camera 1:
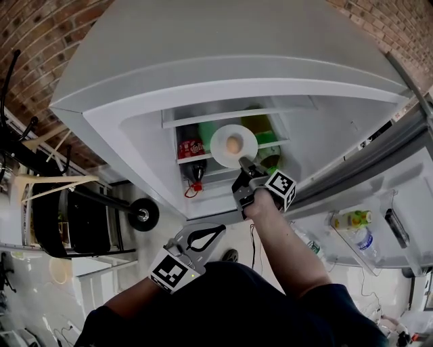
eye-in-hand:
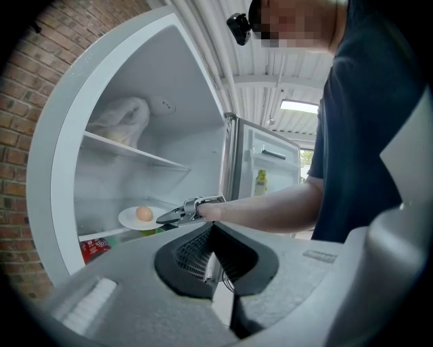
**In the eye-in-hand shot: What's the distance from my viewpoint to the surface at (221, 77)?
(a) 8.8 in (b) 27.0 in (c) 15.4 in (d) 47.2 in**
(d) 47.2 in

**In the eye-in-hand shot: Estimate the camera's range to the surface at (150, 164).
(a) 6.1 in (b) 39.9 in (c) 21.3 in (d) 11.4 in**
(c) 21.3 in

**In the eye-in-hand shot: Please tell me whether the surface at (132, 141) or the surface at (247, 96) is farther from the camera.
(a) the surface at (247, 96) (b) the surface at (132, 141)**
(a) the surface at (247, 96)

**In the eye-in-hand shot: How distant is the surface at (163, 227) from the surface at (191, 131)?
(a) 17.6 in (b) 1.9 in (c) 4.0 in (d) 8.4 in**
(a) 17.6 in

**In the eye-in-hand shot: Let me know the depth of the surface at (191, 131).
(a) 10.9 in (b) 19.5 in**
(b) 19.5 in

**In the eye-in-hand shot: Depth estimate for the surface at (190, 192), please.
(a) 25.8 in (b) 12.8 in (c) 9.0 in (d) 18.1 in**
(d) 18.1 in

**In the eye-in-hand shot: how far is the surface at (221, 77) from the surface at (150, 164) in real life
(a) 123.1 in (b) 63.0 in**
(b) 63.0 in

